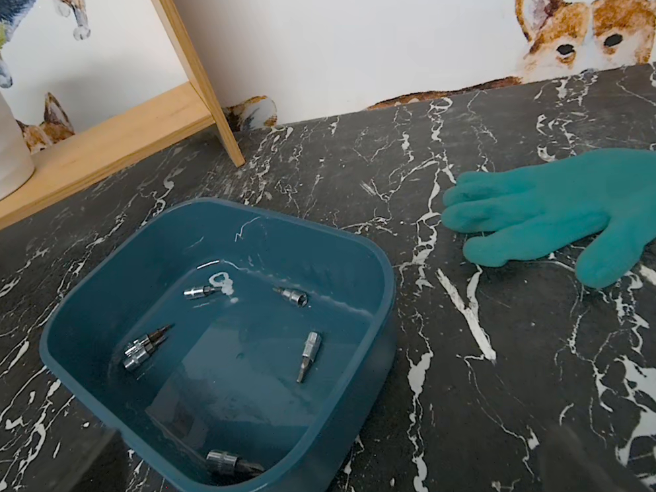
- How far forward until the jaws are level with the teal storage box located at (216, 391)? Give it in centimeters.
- Estimated 16.1cm.
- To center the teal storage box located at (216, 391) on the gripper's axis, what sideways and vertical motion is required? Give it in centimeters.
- Shift 8.7cm to the left and 17.1cm down.
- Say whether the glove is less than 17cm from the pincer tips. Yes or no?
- no
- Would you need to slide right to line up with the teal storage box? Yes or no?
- no
